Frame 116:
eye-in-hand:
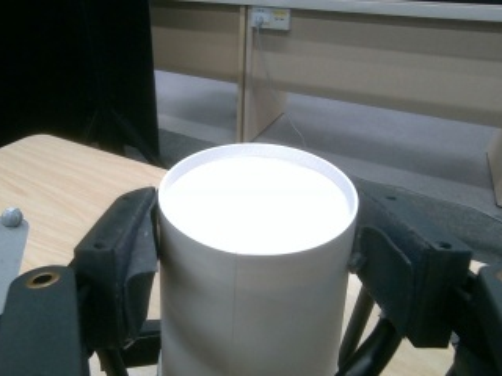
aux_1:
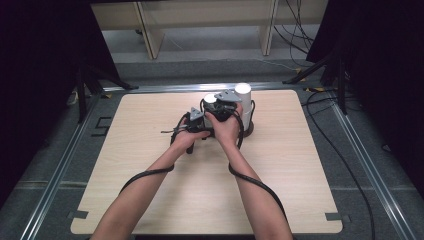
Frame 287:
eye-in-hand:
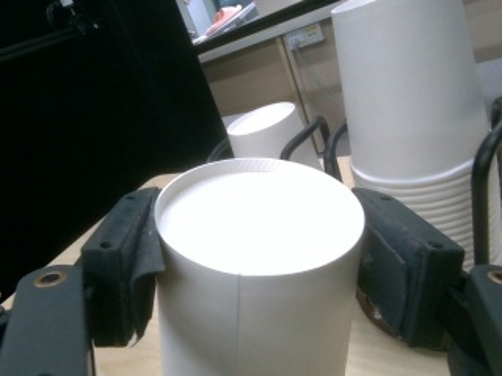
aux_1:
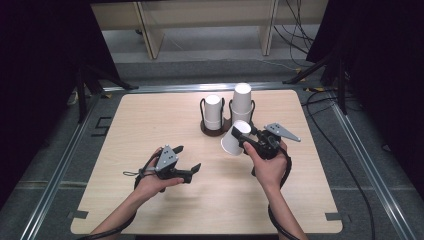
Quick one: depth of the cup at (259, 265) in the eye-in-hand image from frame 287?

7cm

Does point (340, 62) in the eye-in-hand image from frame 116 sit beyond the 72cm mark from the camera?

Yes

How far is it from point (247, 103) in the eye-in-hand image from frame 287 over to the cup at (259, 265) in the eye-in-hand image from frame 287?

204cm

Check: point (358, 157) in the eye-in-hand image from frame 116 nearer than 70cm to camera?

No

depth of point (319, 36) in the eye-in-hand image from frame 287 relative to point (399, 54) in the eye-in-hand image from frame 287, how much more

145cm

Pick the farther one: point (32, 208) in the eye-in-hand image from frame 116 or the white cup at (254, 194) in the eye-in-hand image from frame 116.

Point (32, 208) in the eye-in-hand image from frame 116

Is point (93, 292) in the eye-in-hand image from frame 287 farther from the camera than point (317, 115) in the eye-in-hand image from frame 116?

No

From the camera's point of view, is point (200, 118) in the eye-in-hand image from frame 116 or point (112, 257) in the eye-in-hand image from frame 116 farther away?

Point (200, 118) in the eye-in-hand image from frame 116

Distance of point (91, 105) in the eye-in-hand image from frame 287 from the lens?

139cm

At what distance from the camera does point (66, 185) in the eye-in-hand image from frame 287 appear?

130cm

